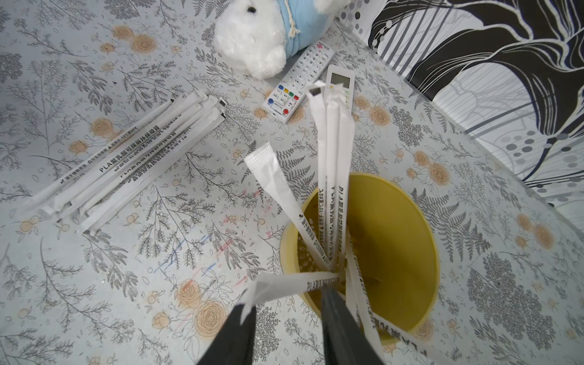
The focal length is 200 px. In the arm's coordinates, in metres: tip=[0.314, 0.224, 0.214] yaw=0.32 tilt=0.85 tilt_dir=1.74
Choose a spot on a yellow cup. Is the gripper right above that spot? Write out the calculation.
Yellow cup: pixel (396, 251)
Spot straight below the gripper: (289, 298)
Error right in the picture ~ 0.115 m
Error up in the picture ~ 0.028 m
Picture right, in the arm's axes = (cos(yaw), sin(yaw)) = (cos(0.32), sin(0.32)) = (0.949, 0.315)
Picture up, in the arm's axes = (-sin(yaw), cos(yaw)) = (-0.315, 0.949)
Move = error right * picture right + error up * picture up = 0.115 * (0.949, 0.315) + 0.028 * (-0.315, 0.949) = (0.100, 0.063) m
Goal = tip + move = (0.314, 0.224) + (0.100, 0.063) = (0.414, 0.287) m
Distance to move = sqrt(0.100**2 + 0.063**2) = 0.118 m
Lined up (within 0.02 m)? 0.118 >= 0.02, so no
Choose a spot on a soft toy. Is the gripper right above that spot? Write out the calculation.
Soft toy: pixel (262, 29)
Spot straight below the gripper: (289, 298)
Error right in the picture ~ -0.027 m
Error up in the picture ~ 0.310 m
Picture right, in the arm's axes = (cos(yaw), sin(yaw)) = (cos(0.32), sin(0.32)) = (0.949, 0.315)
Picture up, in the arm's axes = (-sin(yaw), cos(yaw)) = (-0.315, 0.949)
Move = error right * picture right + error up * picture up = -0.027 * (0.949, 0.315) + 0.310 * (-0.315, 0.949) = (-0.123, 0.286) m
Goal = tip + move = (0.314, 0.224) + (-0.123, 0.286) = (0.191, 0.510) m
Distance to move = sqrt((-0.123)**2 + 0.286**2) = 0.311 m
Lined up (within 0.02 m)? 0.311 >= 0.02, so no
